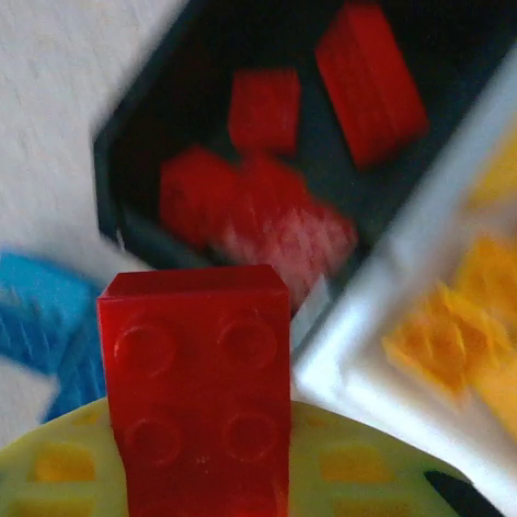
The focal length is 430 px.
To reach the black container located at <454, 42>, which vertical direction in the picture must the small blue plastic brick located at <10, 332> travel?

Up

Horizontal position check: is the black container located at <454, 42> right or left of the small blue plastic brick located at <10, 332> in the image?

Right

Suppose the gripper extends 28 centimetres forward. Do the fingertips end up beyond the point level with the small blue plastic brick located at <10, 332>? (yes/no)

Yes

